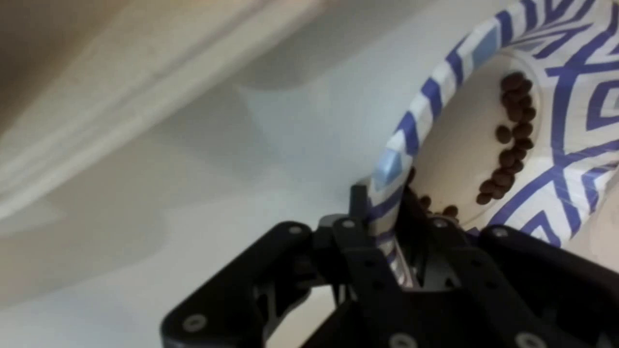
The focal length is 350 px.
The blue-and-white bowl near (563, 121) and point (28, 32) are 0.227 m apart.
The camera's distance to point (146, 286) comes out to 0.159 m.
Relative to point (28, 32), point (160, 277) is further back by 0.056 m.
The distance from the camera to the blue-and-white bowl near (563, 121) is 0.183 m.
Of point (198, 307) and point (520, 92), the shallower in depth is point (198, 307).
Point (35, 42) is at a depth of 0.105 m.
